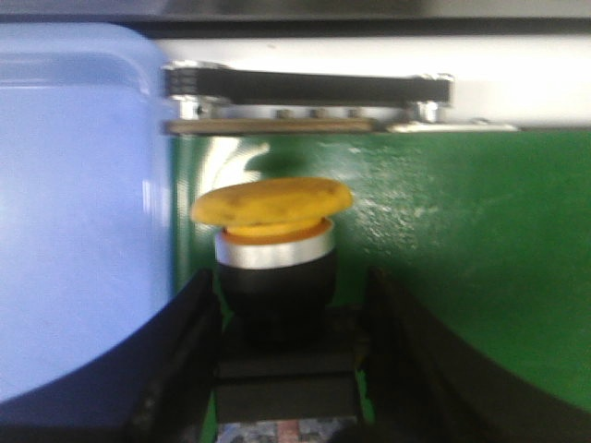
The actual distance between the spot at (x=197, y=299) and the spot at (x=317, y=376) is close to 3.3 cm.
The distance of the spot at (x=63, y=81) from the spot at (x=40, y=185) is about 5.5 cm.
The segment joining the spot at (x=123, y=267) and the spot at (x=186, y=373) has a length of 16.9 cm.
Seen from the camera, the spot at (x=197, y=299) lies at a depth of 10.4 cm.
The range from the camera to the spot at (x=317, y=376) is 10.6 cm.
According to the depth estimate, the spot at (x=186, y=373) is 8.7 cm from the camera.
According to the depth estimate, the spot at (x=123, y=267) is 24.0 cm from the camera.
